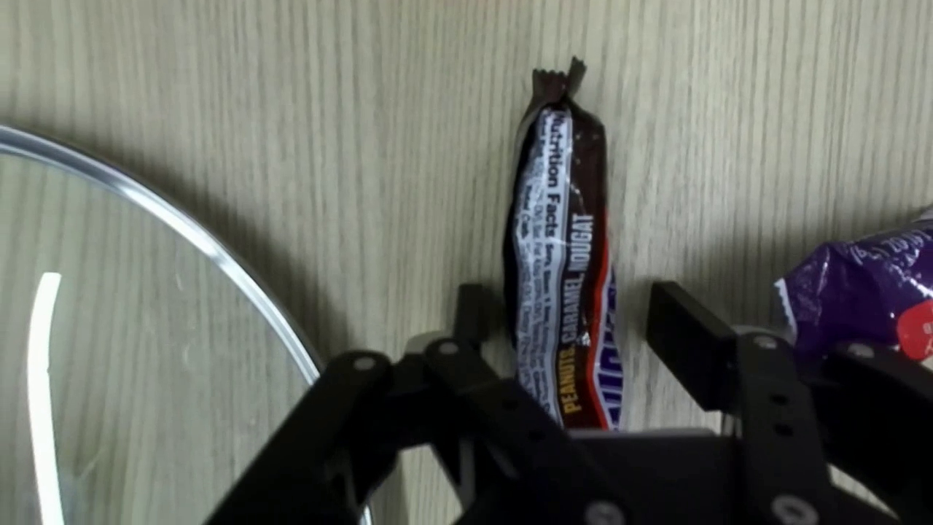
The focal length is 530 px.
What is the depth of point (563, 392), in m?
0.153
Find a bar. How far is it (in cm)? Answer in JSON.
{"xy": [561, 219], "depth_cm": 13.9}
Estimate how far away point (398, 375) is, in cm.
12.0
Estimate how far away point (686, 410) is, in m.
0.172
